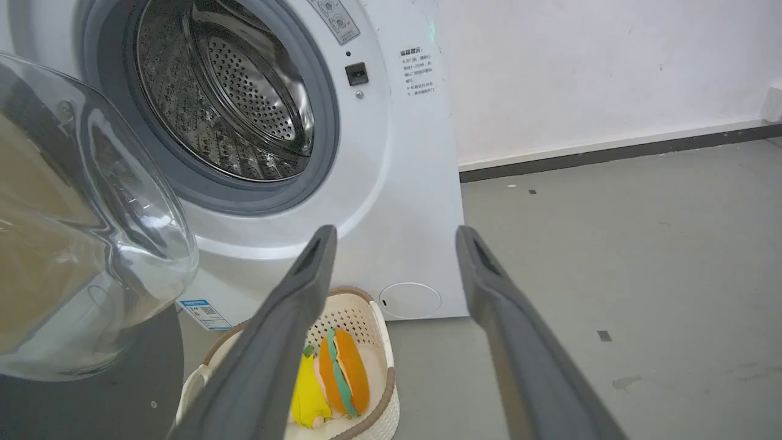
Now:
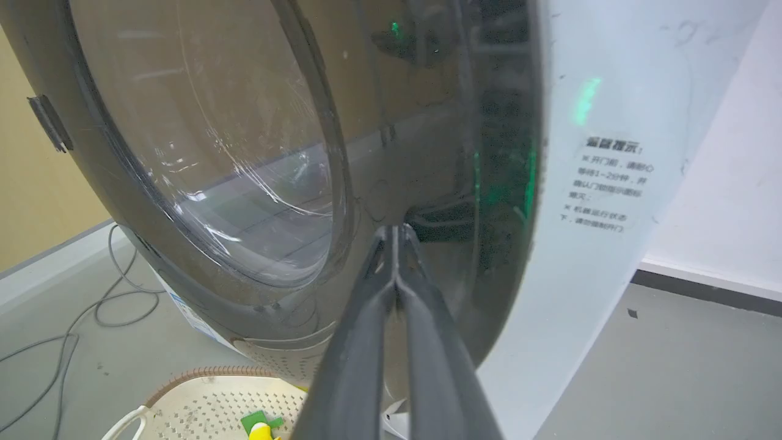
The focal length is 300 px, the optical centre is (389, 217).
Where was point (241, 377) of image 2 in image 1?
hidden
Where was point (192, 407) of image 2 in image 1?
hidden
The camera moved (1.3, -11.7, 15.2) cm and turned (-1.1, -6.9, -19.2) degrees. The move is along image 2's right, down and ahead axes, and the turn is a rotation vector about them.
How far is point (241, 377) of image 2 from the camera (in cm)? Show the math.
In image 1: hidden, so can't triangulate
Depth by eye ≈ 40.5 cm
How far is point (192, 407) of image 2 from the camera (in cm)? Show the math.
In image 1: hidden, so can't triangulate
Depth by eye ≈ 41.0 cm
